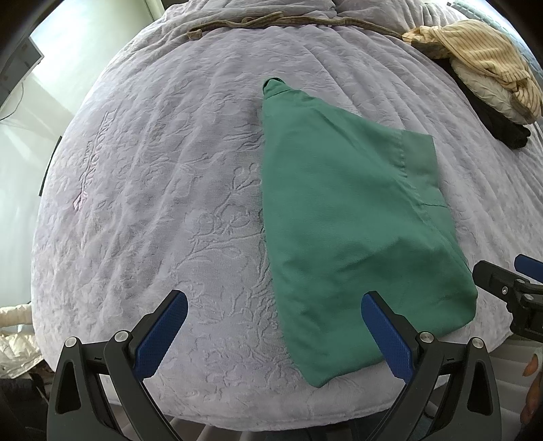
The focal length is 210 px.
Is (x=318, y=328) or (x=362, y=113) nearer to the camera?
(x=318, y=328)

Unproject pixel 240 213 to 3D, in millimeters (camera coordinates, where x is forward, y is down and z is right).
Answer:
(260, -21, -39)

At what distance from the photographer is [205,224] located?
0.834ft

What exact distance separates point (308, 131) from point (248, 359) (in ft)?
0.904

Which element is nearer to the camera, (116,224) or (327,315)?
(327,315)

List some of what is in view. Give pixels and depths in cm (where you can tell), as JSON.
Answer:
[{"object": "lilac embossed bedspread", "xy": [152, 189], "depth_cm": 27.6}, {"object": "brown cord-like strip", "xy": [271, 20]}, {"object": "green garment", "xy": [343, 217], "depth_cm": 20.4}]

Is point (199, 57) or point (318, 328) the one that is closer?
point (318, 328)

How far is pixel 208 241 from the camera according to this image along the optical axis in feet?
0.814

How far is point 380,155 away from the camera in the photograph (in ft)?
0.809

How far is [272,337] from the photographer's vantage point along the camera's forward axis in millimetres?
216

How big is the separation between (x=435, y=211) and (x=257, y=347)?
283mm

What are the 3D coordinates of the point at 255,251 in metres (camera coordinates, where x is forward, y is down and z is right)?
(0.247, 0.026, -0.018)

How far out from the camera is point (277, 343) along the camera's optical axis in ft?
0.701

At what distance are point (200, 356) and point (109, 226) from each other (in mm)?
244

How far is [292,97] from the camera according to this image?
248 mm

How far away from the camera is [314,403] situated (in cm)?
18.1

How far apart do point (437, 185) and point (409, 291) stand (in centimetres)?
16.8

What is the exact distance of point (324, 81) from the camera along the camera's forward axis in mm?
335
